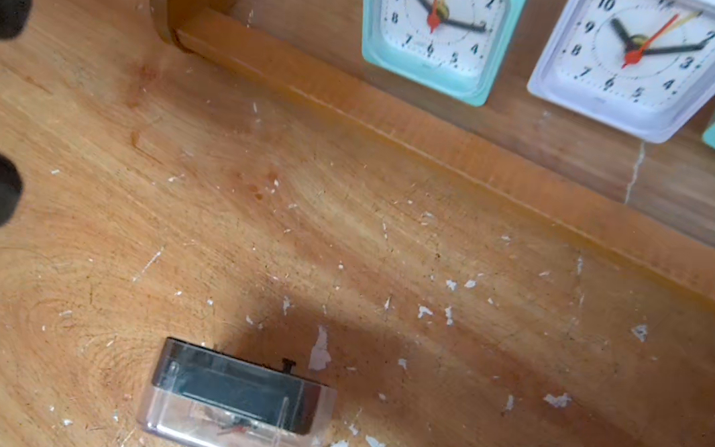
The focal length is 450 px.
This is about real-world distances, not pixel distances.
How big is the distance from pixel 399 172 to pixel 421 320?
0.226 feet

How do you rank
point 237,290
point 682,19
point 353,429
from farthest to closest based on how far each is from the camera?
1. point 237,290
2. point 353,429
3. point 682,19

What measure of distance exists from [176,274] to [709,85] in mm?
227

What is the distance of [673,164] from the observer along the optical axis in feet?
0.718

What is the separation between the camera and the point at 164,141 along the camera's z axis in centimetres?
23.8

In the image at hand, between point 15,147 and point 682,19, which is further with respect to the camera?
point 15,147

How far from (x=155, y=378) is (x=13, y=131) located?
0.186 metres

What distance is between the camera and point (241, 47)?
0.733ft

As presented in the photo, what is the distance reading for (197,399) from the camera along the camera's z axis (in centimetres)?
13.7

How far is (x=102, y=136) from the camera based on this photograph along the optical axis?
0.241 metres

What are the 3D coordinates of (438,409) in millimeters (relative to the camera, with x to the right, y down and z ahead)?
(34, 75, 189)

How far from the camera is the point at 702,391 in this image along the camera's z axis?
7.38 inches

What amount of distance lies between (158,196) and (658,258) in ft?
0.743

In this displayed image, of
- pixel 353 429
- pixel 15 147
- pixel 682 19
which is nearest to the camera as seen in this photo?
pixel 682 19

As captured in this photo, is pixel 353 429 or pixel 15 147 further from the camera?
pixel 15 147

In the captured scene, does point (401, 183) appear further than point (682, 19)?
Yes

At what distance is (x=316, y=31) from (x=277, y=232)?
0.350 ft

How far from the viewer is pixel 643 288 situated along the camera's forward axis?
8.05 inches

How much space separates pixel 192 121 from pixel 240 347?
11.5 cm

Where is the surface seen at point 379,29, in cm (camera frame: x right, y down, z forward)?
(0.8, -7.5, 20.1)

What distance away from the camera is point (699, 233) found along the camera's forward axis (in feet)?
0.673

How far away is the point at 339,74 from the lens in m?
0.217

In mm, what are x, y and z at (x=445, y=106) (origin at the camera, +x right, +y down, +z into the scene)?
(43, -53, 236)
